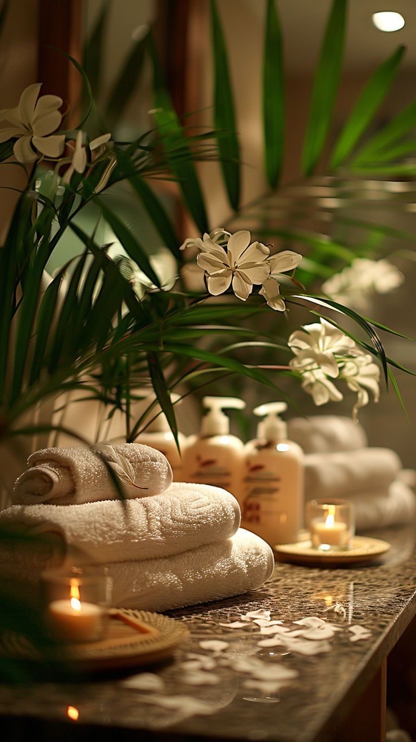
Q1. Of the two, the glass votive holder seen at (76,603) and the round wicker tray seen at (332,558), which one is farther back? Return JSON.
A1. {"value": "round wicker tray"}

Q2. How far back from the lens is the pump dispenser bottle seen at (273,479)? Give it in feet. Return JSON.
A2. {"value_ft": 5.5}

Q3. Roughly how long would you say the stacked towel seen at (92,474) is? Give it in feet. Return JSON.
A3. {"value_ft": 0.5}

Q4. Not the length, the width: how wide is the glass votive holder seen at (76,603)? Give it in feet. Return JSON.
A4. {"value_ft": 0.2}

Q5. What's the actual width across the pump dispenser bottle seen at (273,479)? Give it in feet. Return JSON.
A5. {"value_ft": 0.3}

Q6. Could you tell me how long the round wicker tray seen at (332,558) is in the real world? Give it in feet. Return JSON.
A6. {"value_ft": 0.5}

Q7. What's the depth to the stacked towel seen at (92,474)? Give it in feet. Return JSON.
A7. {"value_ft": 4.3}

